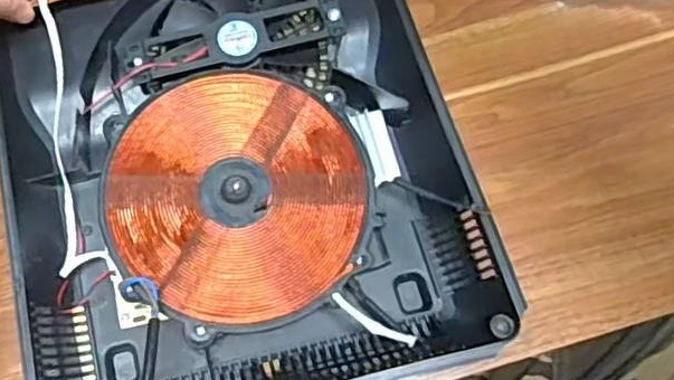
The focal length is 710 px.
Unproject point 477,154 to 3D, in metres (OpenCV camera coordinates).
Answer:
(0.091, -0.024, 0.499)

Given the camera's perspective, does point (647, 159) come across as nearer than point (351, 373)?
No

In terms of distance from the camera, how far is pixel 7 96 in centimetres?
43.5

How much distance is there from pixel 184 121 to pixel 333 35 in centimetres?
11.6

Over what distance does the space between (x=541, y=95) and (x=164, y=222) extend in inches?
10.86

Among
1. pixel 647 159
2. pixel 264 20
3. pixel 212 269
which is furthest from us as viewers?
pixel 647 159

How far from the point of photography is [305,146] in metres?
0.426

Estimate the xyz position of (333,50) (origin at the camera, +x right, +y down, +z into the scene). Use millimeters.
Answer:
(-4, -93, 476)

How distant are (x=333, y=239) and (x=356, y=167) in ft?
0.150

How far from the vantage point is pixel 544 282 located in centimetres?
47.3

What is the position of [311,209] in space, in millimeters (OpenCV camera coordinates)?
(-17, 11, 416)

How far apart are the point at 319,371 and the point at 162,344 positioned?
0.095 metres

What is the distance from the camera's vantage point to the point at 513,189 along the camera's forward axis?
49.2cm

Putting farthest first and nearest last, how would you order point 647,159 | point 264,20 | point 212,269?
point 647,159, point 264,20, point 212,269

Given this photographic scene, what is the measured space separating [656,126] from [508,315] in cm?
19.4

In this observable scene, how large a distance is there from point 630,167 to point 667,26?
0.383 feet

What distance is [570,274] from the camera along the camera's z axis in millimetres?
476

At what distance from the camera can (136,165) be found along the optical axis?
1.347 feet

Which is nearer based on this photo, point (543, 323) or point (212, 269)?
point (212, 269)

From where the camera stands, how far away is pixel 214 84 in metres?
0.436

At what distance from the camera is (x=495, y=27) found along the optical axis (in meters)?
0.530

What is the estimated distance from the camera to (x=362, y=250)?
41.3 cm
